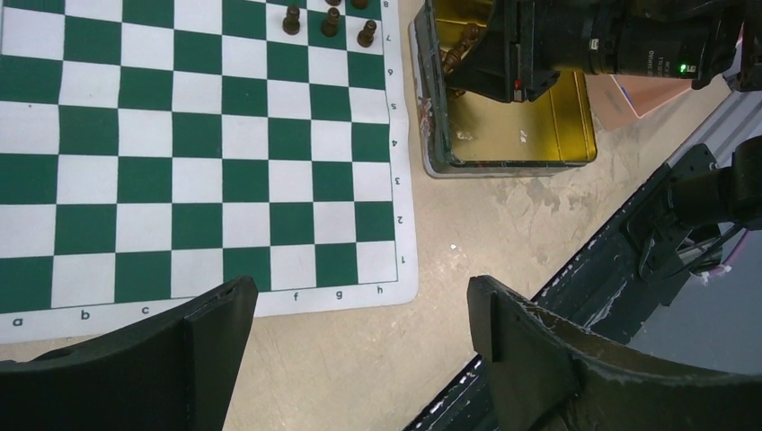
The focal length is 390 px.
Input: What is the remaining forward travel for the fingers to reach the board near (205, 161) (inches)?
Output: Approx. 6.5 in.
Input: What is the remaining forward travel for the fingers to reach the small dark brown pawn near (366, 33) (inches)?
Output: Approx. 11.5 in.
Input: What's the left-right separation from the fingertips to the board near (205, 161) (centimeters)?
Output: Left by 14.0 cm.
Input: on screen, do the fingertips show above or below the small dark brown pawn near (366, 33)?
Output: Below.
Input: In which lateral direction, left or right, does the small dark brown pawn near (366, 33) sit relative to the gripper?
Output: Left.
